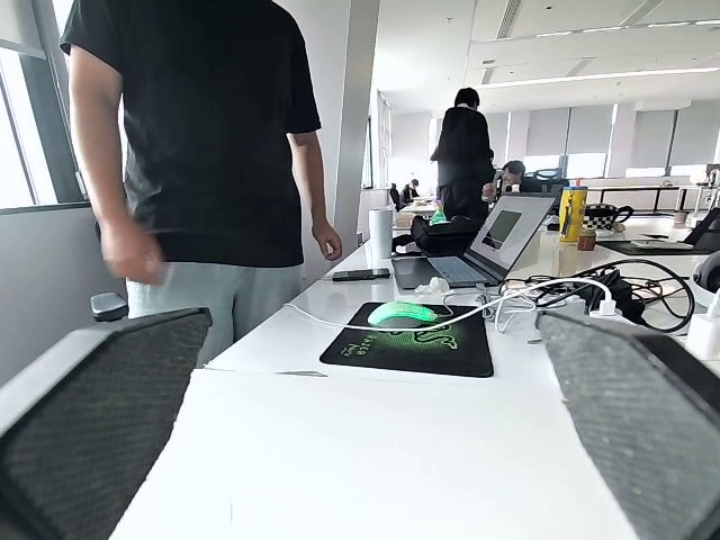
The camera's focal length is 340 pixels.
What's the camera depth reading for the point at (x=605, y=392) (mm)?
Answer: 67 mm
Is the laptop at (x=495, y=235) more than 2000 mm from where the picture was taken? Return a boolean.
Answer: false
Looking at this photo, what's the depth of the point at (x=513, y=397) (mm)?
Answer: 386 mm
